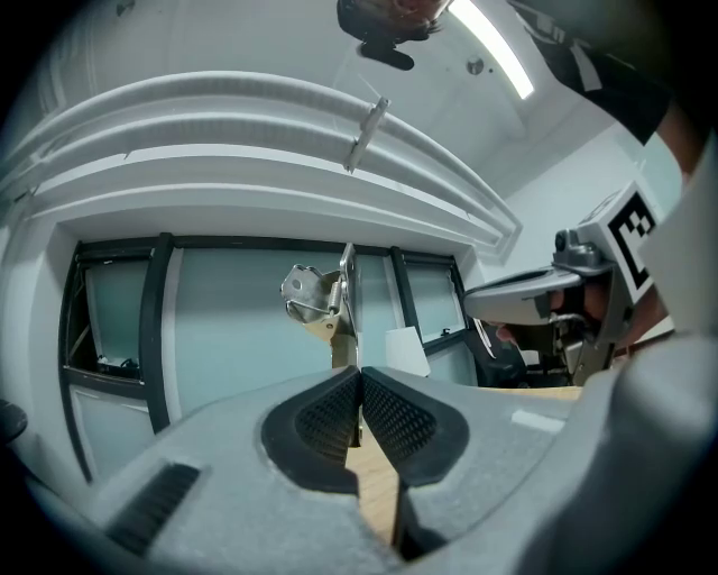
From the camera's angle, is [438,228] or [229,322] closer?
[229,322]

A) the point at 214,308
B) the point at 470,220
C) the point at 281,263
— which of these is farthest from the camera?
the point at 470,220

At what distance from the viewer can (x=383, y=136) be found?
0.70 m

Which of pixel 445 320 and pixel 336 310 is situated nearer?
pixel 336 310

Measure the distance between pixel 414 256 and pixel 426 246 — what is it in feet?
0.50

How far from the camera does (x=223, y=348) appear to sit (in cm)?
74.6

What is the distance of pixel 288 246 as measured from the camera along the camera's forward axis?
105.2cm

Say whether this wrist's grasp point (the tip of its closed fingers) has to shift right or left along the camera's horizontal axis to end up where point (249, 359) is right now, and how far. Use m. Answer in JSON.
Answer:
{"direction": "left", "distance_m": 0.611}

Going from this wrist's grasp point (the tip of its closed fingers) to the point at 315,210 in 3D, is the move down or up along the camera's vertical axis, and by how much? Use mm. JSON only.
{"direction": "up", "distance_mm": 457}

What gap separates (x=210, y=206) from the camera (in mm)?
620

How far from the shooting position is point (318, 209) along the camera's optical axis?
0.88m

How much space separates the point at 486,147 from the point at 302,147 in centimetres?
284.6

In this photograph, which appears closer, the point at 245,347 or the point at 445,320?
the point at 245,347

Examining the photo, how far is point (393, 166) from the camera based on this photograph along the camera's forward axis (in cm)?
85.6

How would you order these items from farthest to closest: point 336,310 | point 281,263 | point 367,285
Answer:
1. point 367,285
2. point 281,263
3. point 336,310

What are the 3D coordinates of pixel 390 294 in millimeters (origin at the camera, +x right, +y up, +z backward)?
(257, -87, -1366)

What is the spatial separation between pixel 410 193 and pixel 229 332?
58.15 inches

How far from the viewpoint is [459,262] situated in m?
1.79

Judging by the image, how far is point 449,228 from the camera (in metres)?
1.55

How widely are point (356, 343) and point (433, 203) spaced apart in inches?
57.73

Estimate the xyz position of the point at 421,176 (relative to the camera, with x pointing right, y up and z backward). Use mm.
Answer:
(396, 690, -949)

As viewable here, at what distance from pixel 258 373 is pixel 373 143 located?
1.40 meters

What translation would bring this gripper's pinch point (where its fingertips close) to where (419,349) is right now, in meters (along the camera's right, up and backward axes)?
(0.197, -0.174, -0.436)

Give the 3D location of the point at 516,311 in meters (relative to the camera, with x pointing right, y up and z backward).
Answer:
(0.116, -0.020, -0.098)

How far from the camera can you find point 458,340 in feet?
4.91

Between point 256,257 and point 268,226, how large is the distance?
0.23 m

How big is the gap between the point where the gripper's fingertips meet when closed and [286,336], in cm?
95.7
